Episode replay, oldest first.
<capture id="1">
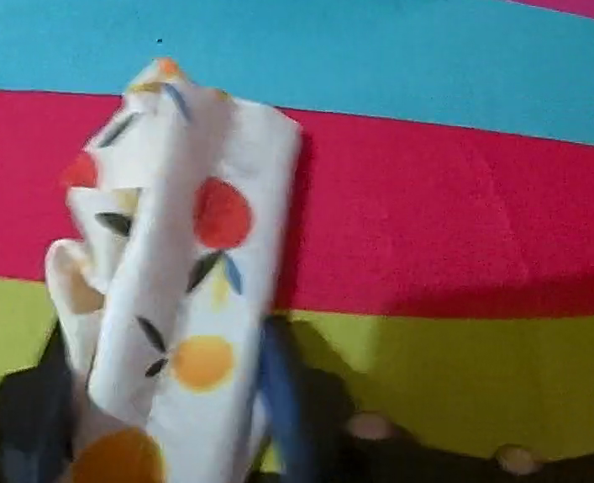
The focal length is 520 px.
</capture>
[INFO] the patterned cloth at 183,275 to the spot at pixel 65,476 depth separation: 2.4 cm
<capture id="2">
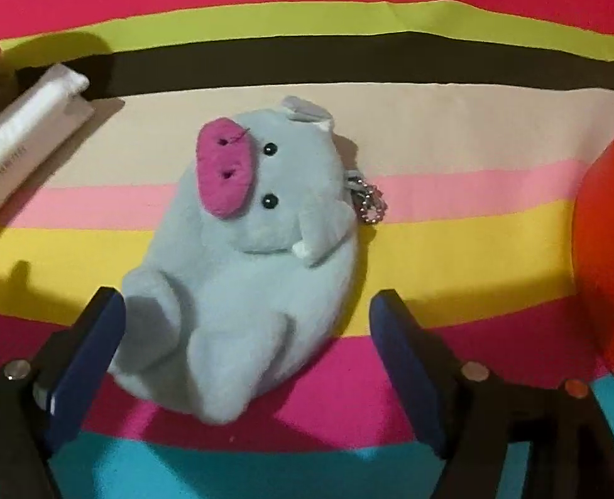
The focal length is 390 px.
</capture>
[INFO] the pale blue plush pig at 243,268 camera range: 13.1 cm
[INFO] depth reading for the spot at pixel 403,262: 15.1 cm
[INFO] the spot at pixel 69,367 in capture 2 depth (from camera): 7.2 cm
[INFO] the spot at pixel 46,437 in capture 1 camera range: 7.4 cm
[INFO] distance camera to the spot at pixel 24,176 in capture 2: 15.0 cm
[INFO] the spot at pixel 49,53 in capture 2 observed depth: 20.1 cm
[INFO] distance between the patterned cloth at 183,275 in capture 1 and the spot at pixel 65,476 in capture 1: 5.1 cm
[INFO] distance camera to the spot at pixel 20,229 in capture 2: 14.9 cm
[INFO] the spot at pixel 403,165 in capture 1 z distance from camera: 15.7 cm
